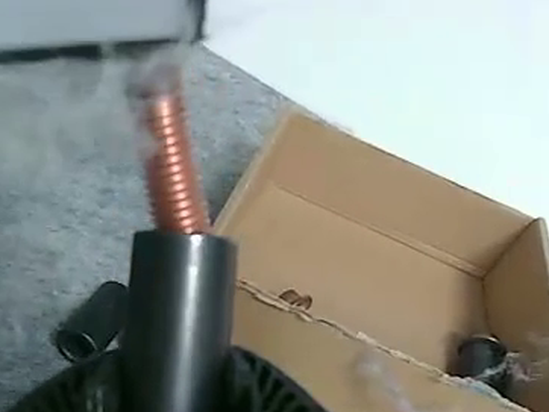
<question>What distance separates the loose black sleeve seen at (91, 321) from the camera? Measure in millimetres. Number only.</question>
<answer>251</answer>
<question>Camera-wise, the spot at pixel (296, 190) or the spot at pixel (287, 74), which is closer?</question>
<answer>spot at pixel (296, 190)</answer>
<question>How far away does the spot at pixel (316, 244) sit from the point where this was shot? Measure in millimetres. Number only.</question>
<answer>370</answer>
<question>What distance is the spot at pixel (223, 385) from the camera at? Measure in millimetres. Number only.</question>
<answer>122</answer>
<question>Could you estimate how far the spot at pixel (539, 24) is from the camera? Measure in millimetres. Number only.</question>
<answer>426</answer>
